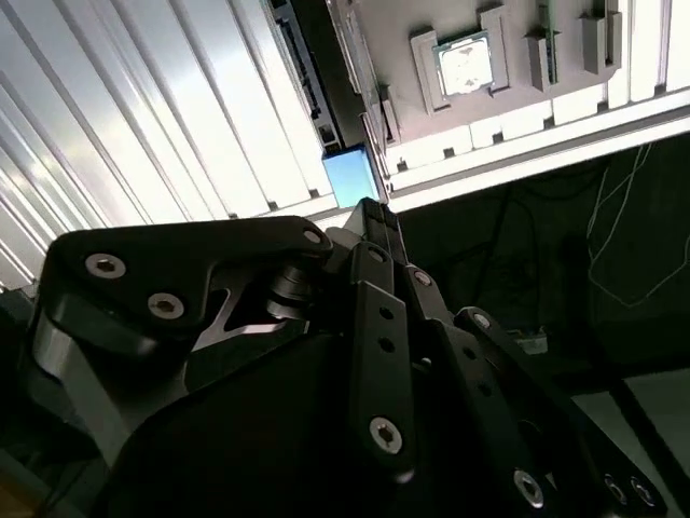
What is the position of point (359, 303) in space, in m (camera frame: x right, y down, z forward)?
(0.003, 0.010, 0.093)

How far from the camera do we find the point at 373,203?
6.26 inches

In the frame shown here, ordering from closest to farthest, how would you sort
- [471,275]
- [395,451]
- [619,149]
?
[395,451] < [619,149] < [471,275]

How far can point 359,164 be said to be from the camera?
192mm

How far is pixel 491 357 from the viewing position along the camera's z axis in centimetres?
11.0

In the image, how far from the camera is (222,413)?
0.065 metres

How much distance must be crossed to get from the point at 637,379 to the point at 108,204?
1.923 metres

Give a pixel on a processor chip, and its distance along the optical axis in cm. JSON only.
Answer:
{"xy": [467, 65], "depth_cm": 29.3}

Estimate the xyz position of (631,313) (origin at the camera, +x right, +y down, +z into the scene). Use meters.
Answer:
(0.988, 0.195, 1.451)

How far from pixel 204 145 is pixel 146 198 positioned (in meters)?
0.080

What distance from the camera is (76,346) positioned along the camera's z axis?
7.0cm

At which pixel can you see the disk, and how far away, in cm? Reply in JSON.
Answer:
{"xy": [319, 97], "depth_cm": 18.1}

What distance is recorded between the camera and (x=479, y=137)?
34.0 cm

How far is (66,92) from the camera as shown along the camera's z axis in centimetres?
33.2

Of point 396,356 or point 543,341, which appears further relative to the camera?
point 543,341

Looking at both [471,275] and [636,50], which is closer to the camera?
[636,50]

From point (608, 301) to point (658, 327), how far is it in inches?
9.39

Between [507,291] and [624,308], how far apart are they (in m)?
0.418

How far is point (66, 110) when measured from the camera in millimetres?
341
